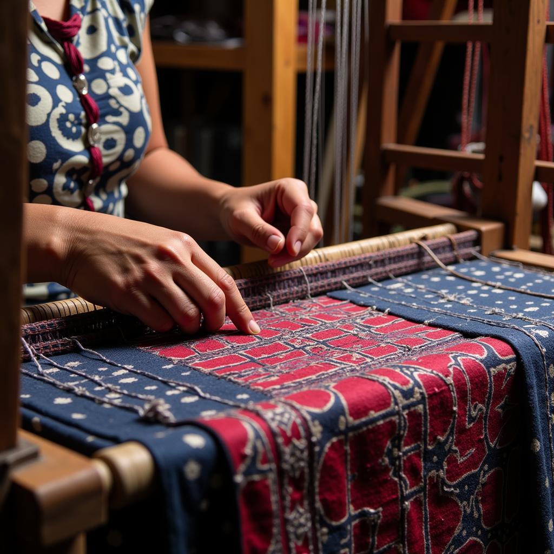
Input: How much distance separates the camera from the wooden shelf at (221, 57), in metres?
Output: About 1.773 metres.
Input: If you stretched a string from the wooden shelf at (221, 57) straight to the woven fabric at (257, 291), how long would it be, in metres?
Output: 0.893 metres
Input: Find which of the woven fabric at (257, 291) and the wooden beam at (436, 216) lies farther from the camera.
Output: I'd go with the wooden beam.
